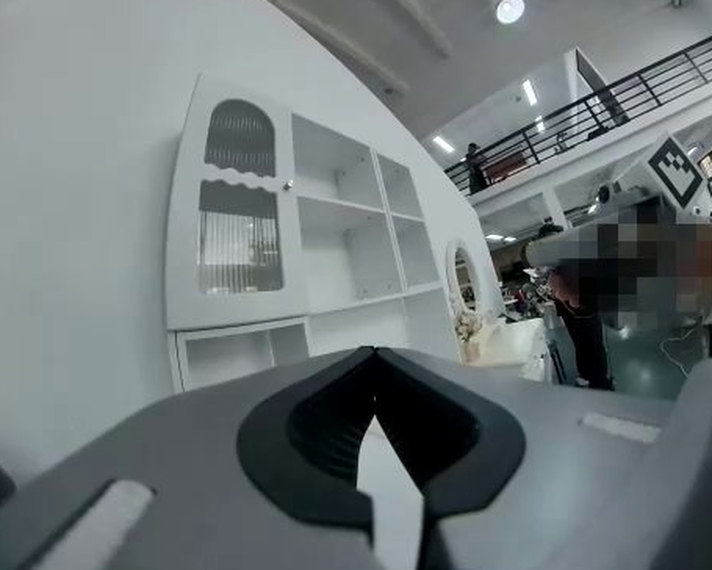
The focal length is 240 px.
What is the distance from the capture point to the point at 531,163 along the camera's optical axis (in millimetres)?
3243

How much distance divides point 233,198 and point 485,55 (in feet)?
18.444

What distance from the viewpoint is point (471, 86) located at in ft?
11.349

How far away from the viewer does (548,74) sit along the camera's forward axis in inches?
111.57

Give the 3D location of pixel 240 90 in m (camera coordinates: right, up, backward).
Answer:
(-0.338, 0.525, -0.485)

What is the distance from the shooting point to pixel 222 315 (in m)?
0.419

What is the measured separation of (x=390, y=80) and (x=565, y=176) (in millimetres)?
3816

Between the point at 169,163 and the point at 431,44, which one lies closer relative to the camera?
the point at 169,163

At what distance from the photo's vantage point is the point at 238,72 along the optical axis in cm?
71.5

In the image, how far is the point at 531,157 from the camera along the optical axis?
10.296ft

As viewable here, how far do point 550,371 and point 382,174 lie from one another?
2164 millimetres

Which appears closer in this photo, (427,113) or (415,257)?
(415,257)

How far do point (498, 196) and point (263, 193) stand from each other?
4.308m

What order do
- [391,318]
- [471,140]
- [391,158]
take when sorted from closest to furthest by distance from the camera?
1. [391,158]
2. [391,318]
3. [471,140]

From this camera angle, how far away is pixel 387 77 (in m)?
3.580

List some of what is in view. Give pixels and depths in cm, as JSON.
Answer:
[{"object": "door", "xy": [240, 213], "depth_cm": 47.4}, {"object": "small knob", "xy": [287, 185], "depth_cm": 54.6}]

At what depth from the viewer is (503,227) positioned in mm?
5047

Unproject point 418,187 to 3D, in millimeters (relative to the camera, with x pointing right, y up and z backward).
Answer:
(465, 717, -1602)
